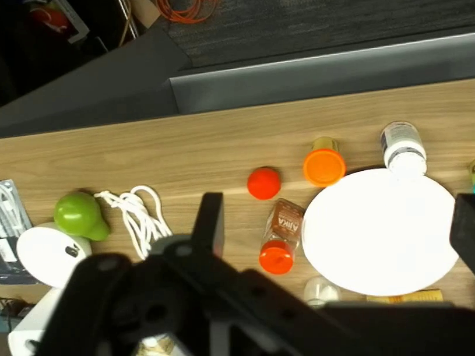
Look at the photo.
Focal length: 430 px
### How wide is the round red-orange plushie where the fingers would close on it?
Looks like 46 mm.

### Can you measure the green pear located at [81, 215] to the white plate located at [379, 240]?
Straight line: 444 mm.

### How long would a straight line from the round red-orange plushie located at [264, 183] to the orange-capped tub located at [323, 167] be?
approx 85 mm

### I'd like the distance from the camera to the red-capped bottle.
Around 563 mm.

